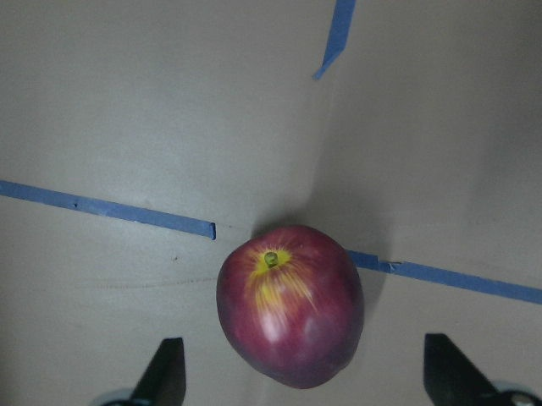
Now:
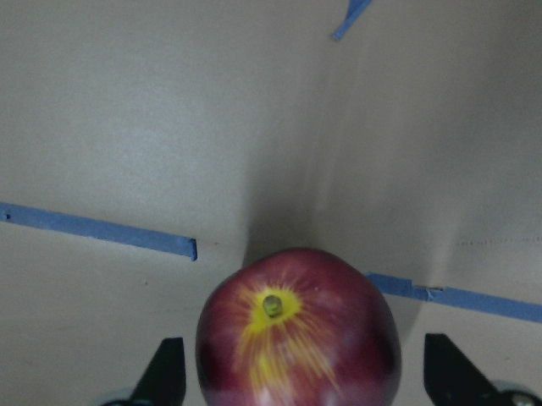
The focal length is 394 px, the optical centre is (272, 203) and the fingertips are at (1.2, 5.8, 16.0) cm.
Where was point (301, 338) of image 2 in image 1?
[290, 273]
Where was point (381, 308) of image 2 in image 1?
[348, 260]
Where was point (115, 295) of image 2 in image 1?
[151, 267]
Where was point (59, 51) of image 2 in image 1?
[121, 86]
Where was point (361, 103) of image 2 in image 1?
[334, 123]
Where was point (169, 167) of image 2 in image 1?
[198, 168]
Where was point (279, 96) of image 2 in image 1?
[277, 118]
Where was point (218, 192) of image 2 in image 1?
[232, 187]
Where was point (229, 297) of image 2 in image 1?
[241, 255]
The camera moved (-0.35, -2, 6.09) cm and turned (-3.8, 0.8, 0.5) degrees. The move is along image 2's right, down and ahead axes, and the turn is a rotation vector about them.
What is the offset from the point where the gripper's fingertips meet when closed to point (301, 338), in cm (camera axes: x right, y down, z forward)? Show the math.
Same point in image 1: (290, 273)
Lens distortion: small
Without the rotation = (290, 273) rotated by (3.8, -0.8, -0.5) degrees = (285, 246)
Disparity in y = 246 - 338 = -92 px
Pixels from centre = 246 - 203 = 43 px
Depth = (focal length × move down - pixels from centre × move ahead) / disparity = (394 × (-2) - 43 × 6.09) / (-92) = (-788 - 261.87) / (-92) = -1049.87 / (-92) = 11.4 cm
Right of the camera = (x - centre x) × depth / focal length = (301 - 272) × 11.4 / 394 = 0.8 cm
Down from the camera = (y - centre y) × depth / focal length = (338 - 203) × 11.4 / 394 = 3.9 cm
From the fingertips = (right, down, depth) - fingertips = (0.8, 3.9, 11.4) - (1.2, 5.8, 16.0) = (-0.4, -1.9, -4.6) cm
Between the fingers? no
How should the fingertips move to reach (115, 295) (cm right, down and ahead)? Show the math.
Same point in image 1: (151, 267)
Lens distortion: small
Without the rotation = (151, 267) rotated by (3.8, -0.8, -0.5) degrees = (146, 242)
Disparity in y = 242 - 295 = -53 px
Pixels from centre = 242 - 203 = 39 px
Depth = (focal length × move down - pixels from centre × move ahead) / disparity = (394 × (-2) - 39 × 6.09) / (-53) = (-788 - 237.51) / (-53) = -1025.51 / (-53) = 19.3 cm
Right of the camera = (x - centre x) × depth / focal length = (115 - 272) × 19.3 / 394 = -7.7 cm
Down from the camera = (y - centre y) × depth / focal length = (295 - 203) × 19.3 / 394 = 4.5 cm
From the fingertips = (right, down, depth) - fingertips = (-7.7, 4.5, 19.3) - (1.2, 5.8, 16.0) = (-8.9, -1.3, 3.3) cm
Between the fingers? no
